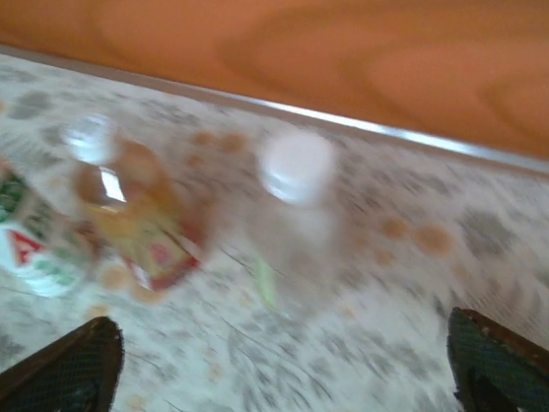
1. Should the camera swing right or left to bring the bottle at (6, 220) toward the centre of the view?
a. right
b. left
b. left
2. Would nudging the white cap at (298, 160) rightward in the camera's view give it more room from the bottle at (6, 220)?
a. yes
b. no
a. yes
